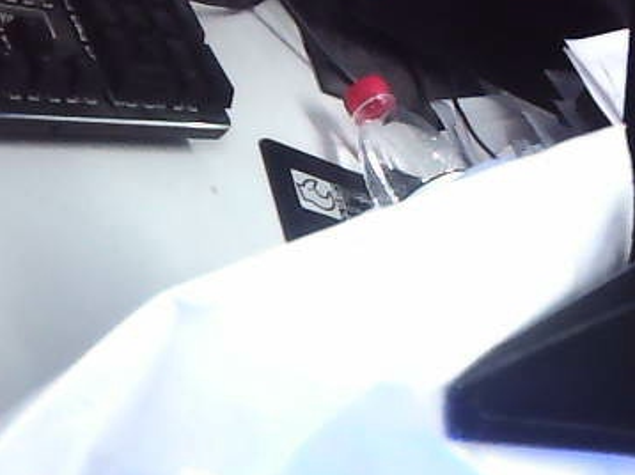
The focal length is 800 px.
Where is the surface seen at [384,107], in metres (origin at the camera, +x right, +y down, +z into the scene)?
(0.044, -0.087, 0.544)

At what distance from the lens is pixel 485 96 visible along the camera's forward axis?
71.8cm

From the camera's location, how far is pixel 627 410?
0.155 metres

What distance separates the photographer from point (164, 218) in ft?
1.327

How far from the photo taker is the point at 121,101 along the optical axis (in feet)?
1.282

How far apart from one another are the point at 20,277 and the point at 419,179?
297mm

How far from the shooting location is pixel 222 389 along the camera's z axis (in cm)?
12.8

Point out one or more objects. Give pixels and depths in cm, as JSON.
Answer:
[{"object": "tissue", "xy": [327, 458], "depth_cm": 14.3}]

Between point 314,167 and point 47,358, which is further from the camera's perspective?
point 314,167

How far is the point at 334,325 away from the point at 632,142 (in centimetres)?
10.7

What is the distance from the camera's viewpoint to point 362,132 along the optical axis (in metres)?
0.540

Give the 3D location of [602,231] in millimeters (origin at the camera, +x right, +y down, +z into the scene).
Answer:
(57, -1, 162)

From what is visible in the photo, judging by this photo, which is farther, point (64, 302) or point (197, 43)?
point (197, 43)

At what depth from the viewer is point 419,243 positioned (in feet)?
0.469

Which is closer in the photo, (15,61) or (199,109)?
(15,61)

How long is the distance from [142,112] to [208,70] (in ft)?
0.154

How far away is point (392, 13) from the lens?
62.0 cm

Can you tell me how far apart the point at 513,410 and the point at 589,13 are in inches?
23.90
